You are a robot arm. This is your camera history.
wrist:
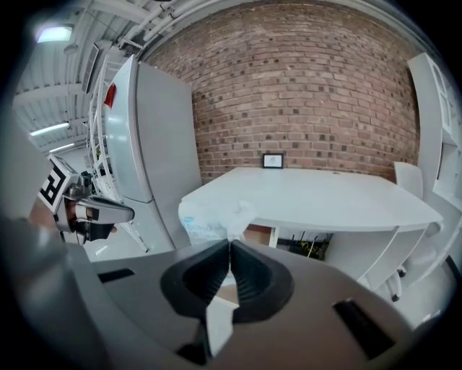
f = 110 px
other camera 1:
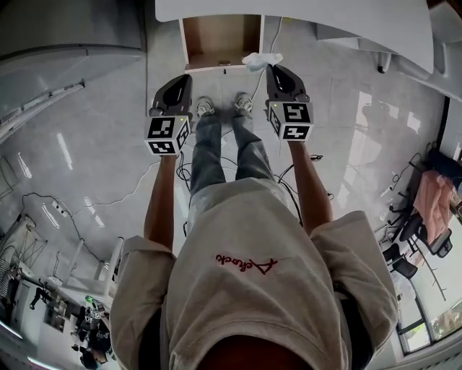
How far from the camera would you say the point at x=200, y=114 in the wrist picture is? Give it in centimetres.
84.1 cm.

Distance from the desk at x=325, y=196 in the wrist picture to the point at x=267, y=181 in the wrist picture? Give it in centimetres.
27.1 cm.

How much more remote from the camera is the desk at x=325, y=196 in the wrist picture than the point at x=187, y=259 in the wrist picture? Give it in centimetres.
27.3 cm.

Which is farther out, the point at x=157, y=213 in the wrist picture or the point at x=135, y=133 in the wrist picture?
The point at x=157, y=213 in the wrist picture.

